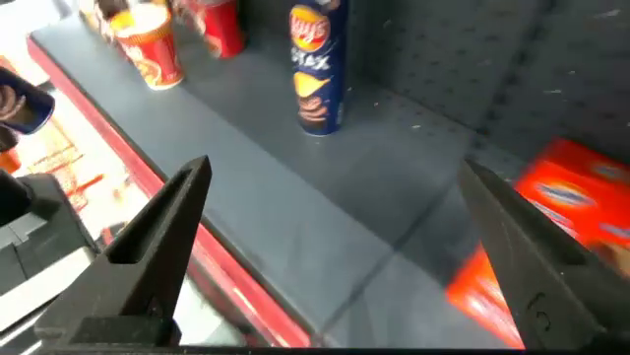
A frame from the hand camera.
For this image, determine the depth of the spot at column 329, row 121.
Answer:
About 45.5cm from the camera.
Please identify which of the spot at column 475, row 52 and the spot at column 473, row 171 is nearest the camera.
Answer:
The nearer one is the spot at column 473, row 171.
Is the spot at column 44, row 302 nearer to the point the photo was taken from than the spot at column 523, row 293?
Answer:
No
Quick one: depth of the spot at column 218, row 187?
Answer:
That's 43.3cm.
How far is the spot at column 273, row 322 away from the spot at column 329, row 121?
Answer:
About 26.6cm.
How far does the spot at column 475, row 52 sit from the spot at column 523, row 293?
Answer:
About 31.2cm, straight-line.
